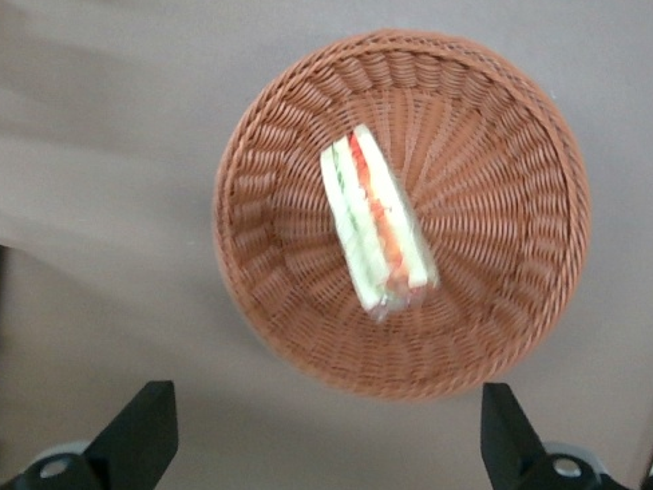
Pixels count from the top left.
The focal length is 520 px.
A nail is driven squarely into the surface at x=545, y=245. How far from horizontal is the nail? Around 26 deg
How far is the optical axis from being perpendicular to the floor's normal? Around 75 deg
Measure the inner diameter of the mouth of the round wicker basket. Around 0.274 meters
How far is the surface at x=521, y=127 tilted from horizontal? Around 64 deg
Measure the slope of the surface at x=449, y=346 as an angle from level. Around 55 deg
